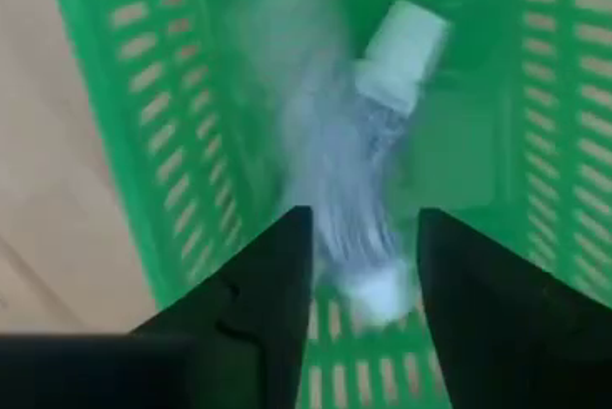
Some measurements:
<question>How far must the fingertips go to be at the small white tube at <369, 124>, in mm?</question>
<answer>38 millimetres</answer>
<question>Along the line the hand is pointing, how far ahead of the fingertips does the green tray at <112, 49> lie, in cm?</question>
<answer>0.9 centimetres</answer>
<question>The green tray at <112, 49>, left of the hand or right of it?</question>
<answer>left</answer>
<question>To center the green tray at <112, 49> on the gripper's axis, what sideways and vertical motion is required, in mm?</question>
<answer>left 52 millimetres; up 34 millimetres</answer>
